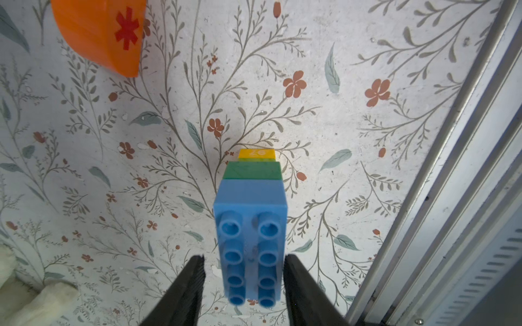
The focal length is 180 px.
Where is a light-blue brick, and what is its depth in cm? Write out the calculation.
Pixel: (260, 249)
Edges: (218, 242), (284, 243)
Apparent span = sqrt((284 - 218)^2 + (243 - 242)^2) = 66 px
True span ≈ 3.2 cm
Distance from the camera = focal length * true span / apparent span = 180 * 3.2 / 66 = 8.7 cm
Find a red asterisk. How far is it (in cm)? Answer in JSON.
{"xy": [129, 25], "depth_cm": 12.1}
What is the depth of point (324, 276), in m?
0.227
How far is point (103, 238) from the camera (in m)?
0.241
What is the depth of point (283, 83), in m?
0.140
